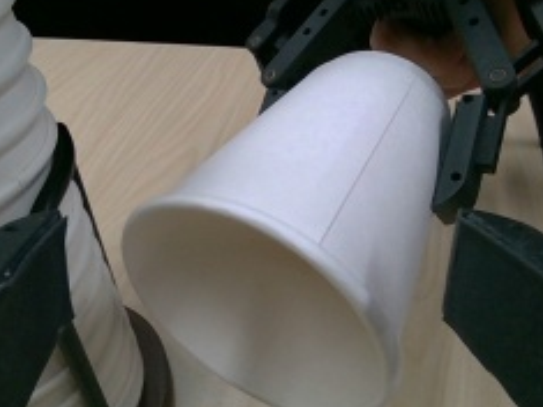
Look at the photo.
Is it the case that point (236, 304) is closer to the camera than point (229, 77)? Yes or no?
yes
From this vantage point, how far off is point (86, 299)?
Approximately 16.2 centimeters.
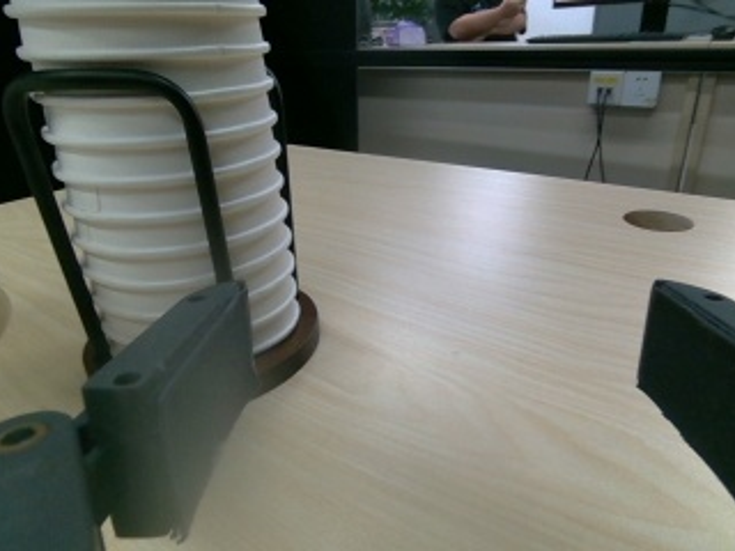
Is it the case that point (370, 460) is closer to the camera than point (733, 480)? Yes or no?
no
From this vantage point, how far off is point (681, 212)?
Approximately 38.7 centimeters.
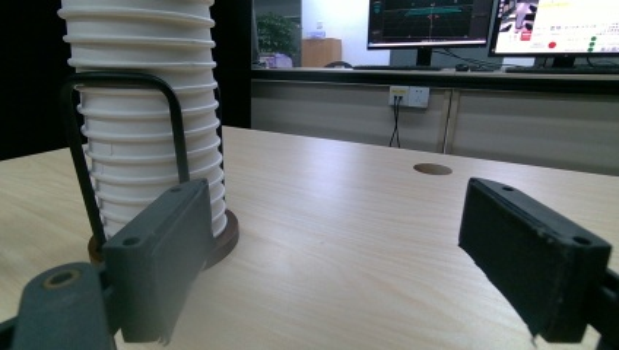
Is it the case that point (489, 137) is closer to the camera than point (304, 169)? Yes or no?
no
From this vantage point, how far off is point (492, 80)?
Approximately 120.8 centimeters.
